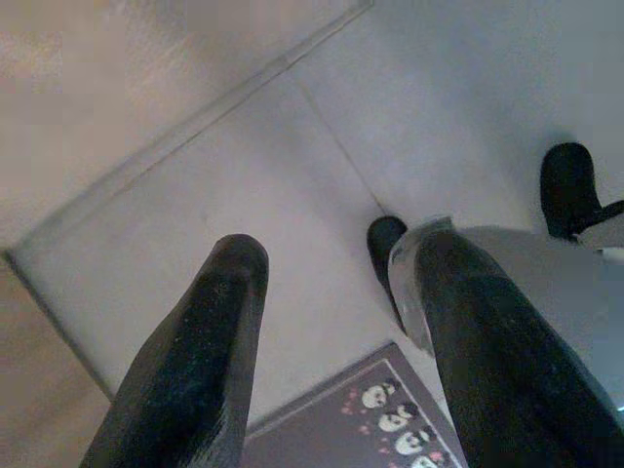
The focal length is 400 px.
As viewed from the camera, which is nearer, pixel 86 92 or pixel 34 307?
pixel 86 92

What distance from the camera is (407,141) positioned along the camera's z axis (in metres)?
0.59

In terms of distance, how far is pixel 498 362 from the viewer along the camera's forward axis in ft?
0.20

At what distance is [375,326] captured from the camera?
0.62 metres

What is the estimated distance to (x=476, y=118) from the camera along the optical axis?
57.5cm

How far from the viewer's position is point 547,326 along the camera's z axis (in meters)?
0.06

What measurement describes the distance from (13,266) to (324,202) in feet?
1.71

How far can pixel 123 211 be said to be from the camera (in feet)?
2.05

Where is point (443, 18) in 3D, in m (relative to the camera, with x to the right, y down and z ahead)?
(0.187, -0.307, 0.552)

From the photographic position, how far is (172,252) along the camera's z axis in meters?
0.63

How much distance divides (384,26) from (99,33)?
0.39 m

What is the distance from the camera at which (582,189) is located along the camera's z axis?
0.56m

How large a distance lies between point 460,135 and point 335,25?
0.799 feet

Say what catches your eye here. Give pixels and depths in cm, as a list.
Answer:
- dark patterned mat (390,409): 63.4 cm

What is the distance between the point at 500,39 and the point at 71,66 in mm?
544

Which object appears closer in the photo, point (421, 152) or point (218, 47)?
point (218, 47)

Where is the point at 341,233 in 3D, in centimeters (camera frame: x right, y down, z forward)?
(4.6, 0.2, 61.4)
